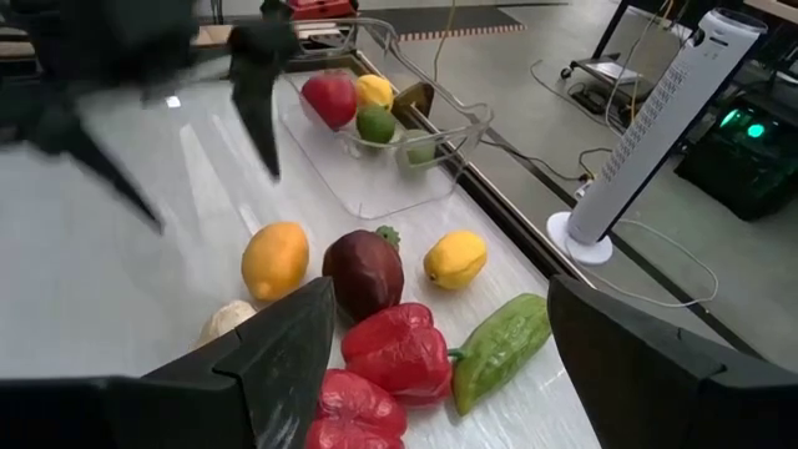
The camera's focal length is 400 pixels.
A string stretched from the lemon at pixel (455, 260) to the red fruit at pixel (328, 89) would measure 27.1 cm.
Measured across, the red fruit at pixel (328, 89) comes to 6.9 cm.
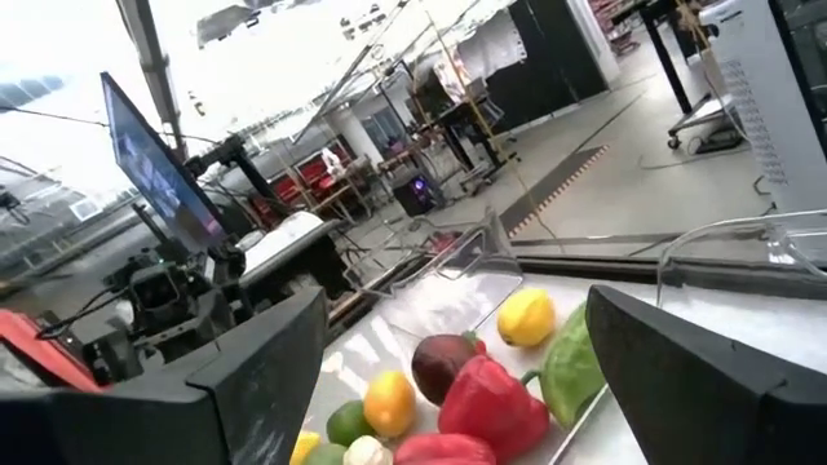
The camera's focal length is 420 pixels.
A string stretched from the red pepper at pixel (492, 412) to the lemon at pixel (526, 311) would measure 13.1 cm.
